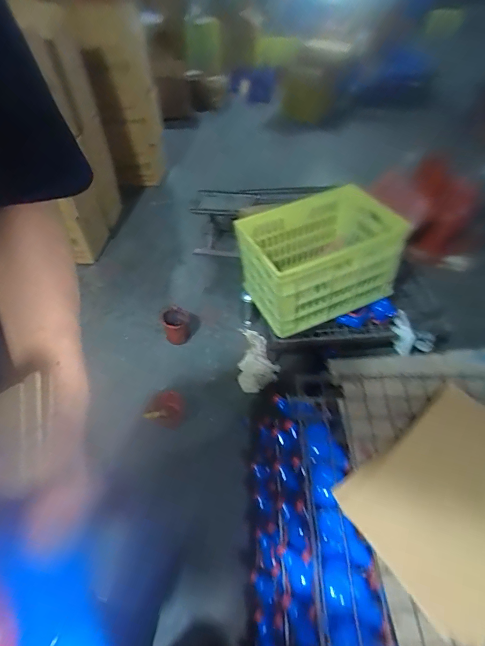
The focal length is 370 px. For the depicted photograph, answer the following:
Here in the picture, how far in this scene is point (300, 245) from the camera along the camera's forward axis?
1449mm

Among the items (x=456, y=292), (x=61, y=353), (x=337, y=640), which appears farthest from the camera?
(x=456, y=292)

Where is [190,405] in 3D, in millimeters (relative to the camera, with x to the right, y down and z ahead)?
(-182, 290, 1288)

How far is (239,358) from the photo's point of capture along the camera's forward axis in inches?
56.35

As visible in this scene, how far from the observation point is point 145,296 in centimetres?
174.9

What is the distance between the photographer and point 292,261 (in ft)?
4.903

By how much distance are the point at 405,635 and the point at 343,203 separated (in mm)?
1171

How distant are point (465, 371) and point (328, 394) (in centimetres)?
29.1

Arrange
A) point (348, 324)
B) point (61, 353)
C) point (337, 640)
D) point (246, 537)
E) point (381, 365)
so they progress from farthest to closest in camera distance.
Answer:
1. point (348, 324)
2. point (246, 537)
3. point (381, 365)
4. point (337, 640)
5. point (61, 353)

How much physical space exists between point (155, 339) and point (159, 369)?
6.43 inches

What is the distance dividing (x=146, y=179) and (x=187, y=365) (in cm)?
141.6

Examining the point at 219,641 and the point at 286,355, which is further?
the point at 286,355

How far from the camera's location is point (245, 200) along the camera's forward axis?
1.784 meters

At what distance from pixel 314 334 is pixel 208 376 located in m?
0.421

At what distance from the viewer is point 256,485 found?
109.0 cm

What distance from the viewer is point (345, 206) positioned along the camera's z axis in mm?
1301

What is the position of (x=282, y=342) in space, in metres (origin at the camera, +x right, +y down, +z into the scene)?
(0.147, 0.071, 1.351)

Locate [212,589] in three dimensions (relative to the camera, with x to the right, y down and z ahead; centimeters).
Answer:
(-7.7, 69.0, 94.9)

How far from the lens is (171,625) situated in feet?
2.974

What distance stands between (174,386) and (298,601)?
81.6 centimetres

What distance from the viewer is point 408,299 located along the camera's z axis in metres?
1.451

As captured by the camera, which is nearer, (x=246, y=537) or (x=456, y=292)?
(x=246, y=537)

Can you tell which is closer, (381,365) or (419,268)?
(381,365)
